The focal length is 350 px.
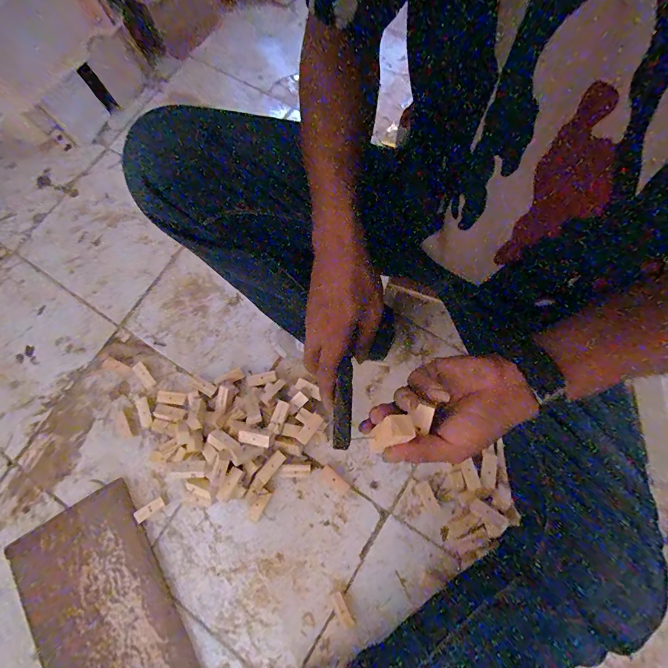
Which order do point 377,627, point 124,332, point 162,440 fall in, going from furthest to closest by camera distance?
1. point 124,332
2. point 162,440
3. point 377,627

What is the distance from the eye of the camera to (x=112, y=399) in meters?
0.645

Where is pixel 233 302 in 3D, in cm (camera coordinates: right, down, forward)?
(-19.7, -6.1, 69.8)

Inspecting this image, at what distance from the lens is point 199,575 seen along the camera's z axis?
1.853 feet

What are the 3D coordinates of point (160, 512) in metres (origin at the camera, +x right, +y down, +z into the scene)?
(-0.290, 0.299, 0.592)

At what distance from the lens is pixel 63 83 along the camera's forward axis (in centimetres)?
69.3

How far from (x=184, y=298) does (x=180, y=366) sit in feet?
0.453

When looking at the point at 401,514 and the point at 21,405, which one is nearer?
the point at 401,514

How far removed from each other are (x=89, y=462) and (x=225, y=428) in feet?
0.851

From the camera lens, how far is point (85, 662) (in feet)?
1.732

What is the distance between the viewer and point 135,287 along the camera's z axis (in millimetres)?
706

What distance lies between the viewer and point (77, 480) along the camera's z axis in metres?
0.610

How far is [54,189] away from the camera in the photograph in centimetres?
75.7

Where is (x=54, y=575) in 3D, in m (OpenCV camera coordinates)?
(-0.446, 0.385, 0.565)

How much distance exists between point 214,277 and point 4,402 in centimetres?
43.8

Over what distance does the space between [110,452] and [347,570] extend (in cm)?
45.0

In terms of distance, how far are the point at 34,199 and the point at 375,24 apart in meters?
0.820

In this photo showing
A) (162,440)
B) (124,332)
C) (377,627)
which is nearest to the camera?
(377,627)

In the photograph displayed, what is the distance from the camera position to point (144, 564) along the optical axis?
56.6 centimetres

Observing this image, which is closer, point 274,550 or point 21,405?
point 274,550

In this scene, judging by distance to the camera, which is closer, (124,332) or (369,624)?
(369,624)

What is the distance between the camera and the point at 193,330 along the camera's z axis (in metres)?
0.680

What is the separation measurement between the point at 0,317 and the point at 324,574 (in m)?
0.764
